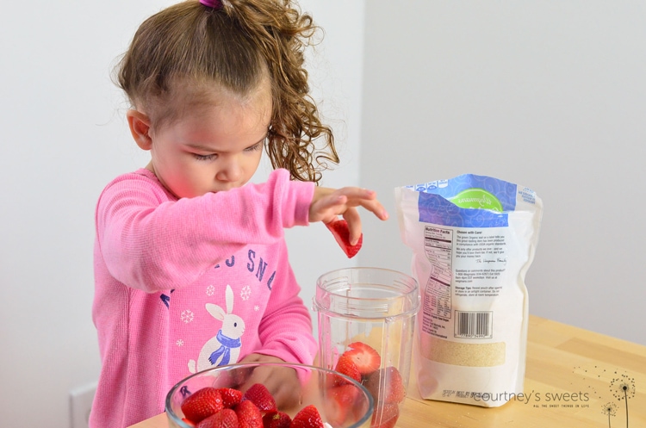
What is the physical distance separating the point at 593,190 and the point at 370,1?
32.5 inches

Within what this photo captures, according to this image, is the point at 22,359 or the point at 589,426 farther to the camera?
the point at 22,359

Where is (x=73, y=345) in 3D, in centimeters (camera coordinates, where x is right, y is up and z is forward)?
(-50, -26, 136)

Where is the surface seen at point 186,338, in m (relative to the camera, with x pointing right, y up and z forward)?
(-0.18, -0.16, 0.88)

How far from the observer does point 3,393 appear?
1.25 metres

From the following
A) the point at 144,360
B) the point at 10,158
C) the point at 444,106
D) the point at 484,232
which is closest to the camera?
the point at 484,232

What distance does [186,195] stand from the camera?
841 millimetres

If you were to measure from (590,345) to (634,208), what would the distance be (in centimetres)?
70

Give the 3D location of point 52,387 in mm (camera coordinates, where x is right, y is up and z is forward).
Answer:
(-529, -339, 1339)

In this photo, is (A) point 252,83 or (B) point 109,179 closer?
(A) point 252,83

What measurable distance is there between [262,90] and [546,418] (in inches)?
19.5

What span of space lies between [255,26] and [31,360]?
32.8 inches

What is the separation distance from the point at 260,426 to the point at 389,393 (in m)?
0.18

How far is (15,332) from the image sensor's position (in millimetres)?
1241

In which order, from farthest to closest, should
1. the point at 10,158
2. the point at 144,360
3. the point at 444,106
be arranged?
1. the point at 444,106
2. the point at 10,158
3. the point at 144,360

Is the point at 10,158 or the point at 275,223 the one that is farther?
the point at 10,158

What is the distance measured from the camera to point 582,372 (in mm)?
869

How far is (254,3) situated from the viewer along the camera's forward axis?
2.72 feet

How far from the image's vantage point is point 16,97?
3.80 feet

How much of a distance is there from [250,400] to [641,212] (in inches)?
48.5

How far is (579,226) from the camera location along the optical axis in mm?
1633

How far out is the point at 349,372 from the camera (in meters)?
0.68

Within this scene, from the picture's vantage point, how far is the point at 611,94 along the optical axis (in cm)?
154
